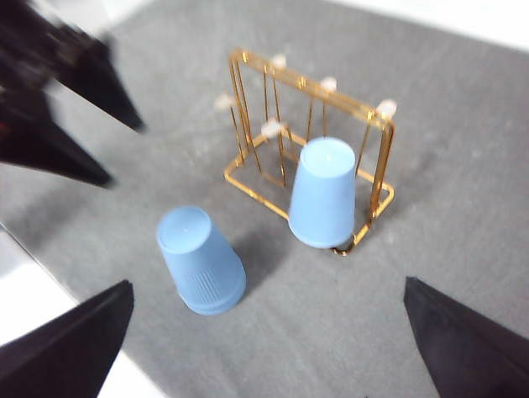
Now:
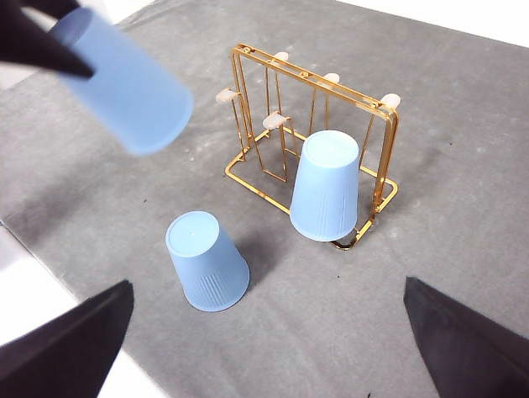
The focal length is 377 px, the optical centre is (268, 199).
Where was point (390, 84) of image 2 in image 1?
[387, 86]
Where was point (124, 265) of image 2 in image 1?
[126, 270]
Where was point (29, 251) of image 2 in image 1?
[32, 256]
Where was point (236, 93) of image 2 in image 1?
[234, 102]
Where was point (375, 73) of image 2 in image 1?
[373, 75]
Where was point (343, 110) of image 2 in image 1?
[341, 115]
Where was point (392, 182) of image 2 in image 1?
[389, 187]
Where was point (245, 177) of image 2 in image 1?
[244, 181]
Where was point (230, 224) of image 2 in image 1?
[229, 228]
